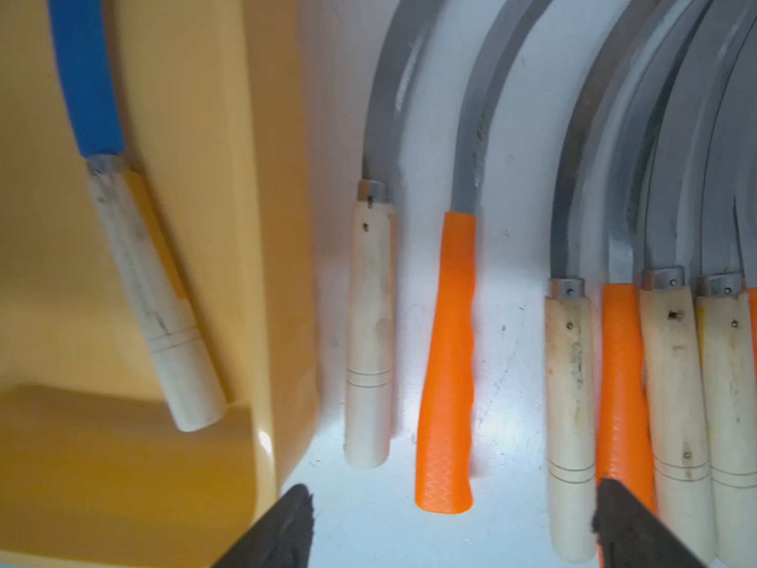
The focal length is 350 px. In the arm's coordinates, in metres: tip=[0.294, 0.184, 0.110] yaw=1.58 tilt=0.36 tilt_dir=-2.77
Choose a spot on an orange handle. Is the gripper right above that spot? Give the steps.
Orange handle: at (450, 356)
Where the gripper would land: (447, 385)
Gap right in the image ≈ 0.001 m
Gap up in the image ≈ 0.014 m
Image right, in the arm's axes = (cos(yaw), sin(yaw)) = (cos(1.58), sin(1.58)) = (-0.009, 1.000)
Image up, in the arm's axes = (-sin(yaw), cos(yaw)) = (-1.000, -0.009)
Move = gap right × image right + gap up × image up = 0.001 × (-0.009, 1.000) + 0.014 × (-1.000, -0.009) = (-0.014, 0.001) m
Target = tip + move = (0.294, 0.184) + (-0.014, 0.001) = (0.280, 0.185) m
Distance to move = √((-0.014)² + 0.001²) = 0.014 m
Lined up (within 0.02 m)? 0.014 < 0.02, so yes
